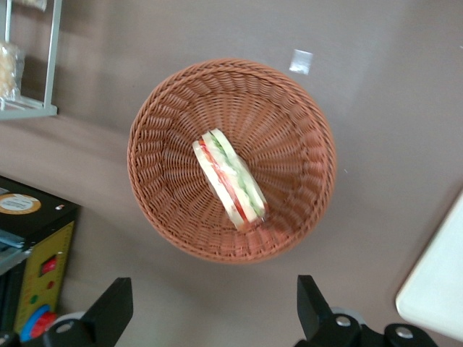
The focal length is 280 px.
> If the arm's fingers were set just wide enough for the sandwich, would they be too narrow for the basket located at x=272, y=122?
yes
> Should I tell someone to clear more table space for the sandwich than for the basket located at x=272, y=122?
no
